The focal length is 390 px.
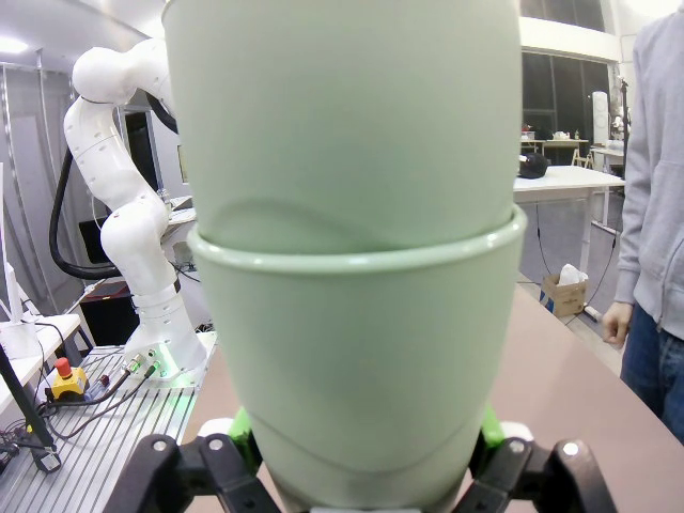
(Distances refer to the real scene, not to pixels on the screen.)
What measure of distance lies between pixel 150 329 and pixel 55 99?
437.5 cm

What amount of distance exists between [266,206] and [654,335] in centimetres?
72.7

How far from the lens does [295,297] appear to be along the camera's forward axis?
0.203 feet

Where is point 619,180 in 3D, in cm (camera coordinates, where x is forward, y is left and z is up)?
(174.3, -158.0, 50.2)

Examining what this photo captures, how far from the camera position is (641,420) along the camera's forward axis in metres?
0.341

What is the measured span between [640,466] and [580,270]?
233.1 cm

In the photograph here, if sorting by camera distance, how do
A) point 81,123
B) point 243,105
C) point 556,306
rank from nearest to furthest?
point 243,105, point 81,123, point 556,306

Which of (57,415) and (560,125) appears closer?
(57,415)

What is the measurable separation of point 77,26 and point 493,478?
441.4 centimetres

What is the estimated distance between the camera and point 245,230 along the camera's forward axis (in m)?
0.064

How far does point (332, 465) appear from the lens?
81 mm

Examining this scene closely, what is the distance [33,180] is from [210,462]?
14.273 ft

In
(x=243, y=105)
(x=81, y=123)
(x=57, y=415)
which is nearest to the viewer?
(x=243, y=105)

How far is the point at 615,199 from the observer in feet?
15.215

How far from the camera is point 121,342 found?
2.103 meters

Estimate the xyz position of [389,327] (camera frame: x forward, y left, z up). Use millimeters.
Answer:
(63, -8, -10)

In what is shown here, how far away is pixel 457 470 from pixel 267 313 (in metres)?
0.071

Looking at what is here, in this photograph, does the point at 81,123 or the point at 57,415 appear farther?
the point at 57,415

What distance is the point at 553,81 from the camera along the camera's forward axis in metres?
5.242

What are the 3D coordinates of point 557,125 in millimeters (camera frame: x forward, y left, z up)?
(5499, -3662, 2427)

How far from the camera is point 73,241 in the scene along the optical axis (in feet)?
12.461

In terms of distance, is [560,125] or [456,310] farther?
[560,125]

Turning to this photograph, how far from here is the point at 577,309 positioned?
2.194m
